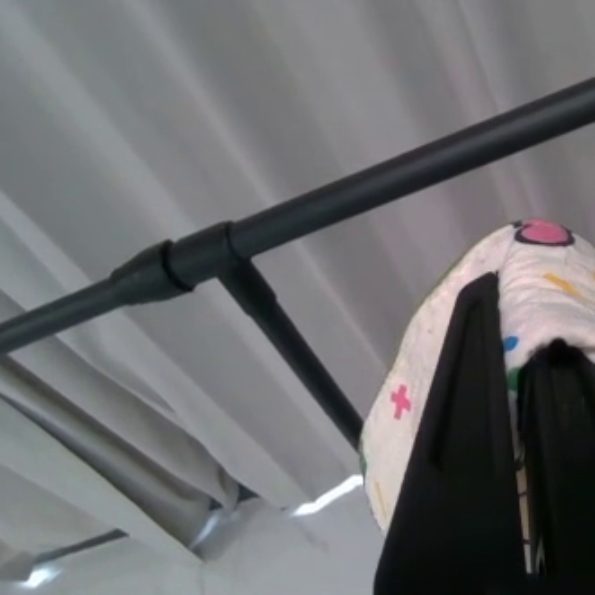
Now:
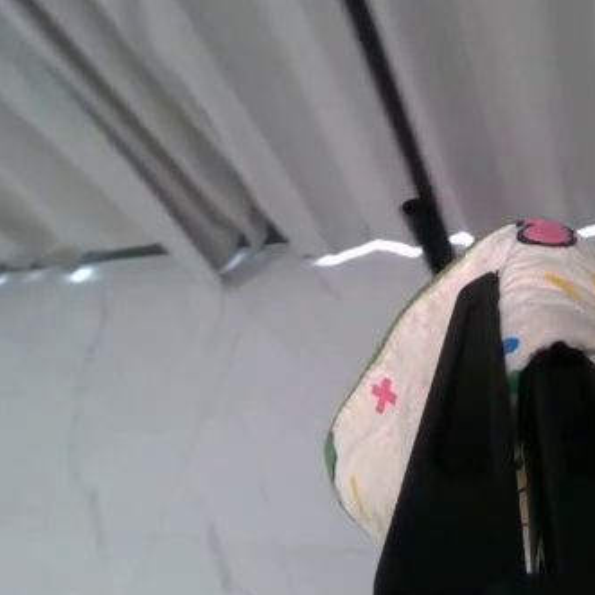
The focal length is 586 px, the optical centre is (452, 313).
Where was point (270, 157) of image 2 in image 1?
[234, 427]
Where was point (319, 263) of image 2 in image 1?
[297, 513]
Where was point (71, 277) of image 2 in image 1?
[25, 584]
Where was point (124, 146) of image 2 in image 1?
[80, 447]
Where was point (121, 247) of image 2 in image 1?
[77, 541]
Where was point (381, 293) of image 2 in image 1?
[371, 537]
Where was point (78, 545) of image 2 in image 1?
out of view
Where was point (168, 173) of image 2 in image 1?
[128, 461]
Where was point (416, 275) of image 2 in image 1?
hidden
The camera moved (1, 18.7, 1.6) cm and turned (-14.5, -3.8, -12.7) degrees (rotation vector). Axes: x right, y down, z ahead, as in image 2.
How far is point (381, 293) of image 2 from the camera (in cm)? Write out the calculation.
Match in image 1: (371, 537)
Lens distortion: small
Corrected for the turn = (371, 537) rotated by (14.5, 3.8, 12.7) degrees = (385, 362)
Shift in y = 362 - 293 = 69 px
Pixels from centre = 362 - 313 = 49 px
Depth = (focal length × move down - pixels from centre × move ahead) / shift = (586 × 18.7 - 49 × 1.6) / 69 = (10958.2 - 78.4) / 69 = 10879.8 / 69 = 157.7 cm
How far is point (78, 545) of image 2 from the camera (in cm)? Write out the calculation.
Match in image 1: out of view, so can't triangulate
Depth ≈ 136.1 cm
